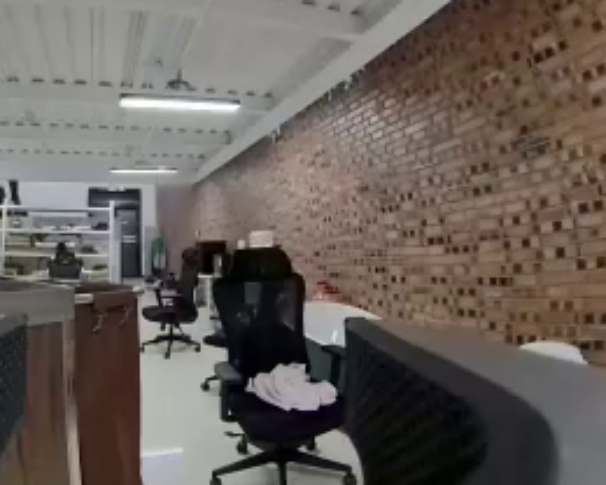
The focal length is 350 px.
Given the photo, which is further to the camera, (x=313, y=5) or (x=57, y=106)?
(x=57, y=106)

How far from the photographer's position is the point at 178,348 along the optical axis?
3.917m

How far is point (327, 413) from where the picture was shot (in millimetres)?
1618

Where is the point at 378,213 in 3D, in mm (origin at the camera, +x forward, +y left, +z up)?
(2737, -565, 205)

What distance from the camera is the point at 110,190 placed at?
4714mm

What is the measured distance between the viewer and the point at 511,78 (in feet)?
5.654

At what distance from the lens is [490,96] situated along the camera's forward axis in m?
1.847

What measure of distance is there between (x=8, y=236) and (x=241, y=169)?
11.971 feet

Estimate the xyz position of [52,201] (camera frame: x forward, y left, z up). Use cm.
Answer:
(424.8, 357.1, 42.5)

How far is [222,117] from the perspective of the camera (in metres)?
4.631

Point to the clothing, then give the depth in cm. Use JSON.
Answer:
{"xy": [294, 392], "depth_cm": 172.1}

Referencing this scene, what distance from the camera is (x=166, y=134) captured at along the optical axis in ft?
15.829

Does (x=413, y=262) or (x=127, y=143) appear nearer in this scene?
(x=413, y=262)

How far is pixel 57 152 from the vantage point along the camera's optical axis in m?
4.248

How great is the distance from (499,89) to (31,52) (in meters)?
3.600

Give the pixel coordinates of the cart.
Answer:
(64, 448)

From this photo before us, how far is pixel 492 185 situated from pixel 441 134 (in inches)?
17.94

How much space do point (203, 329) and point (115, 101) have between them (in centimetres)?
311.8

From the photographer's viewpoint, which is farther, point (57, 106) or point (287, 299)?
point (57, 106)
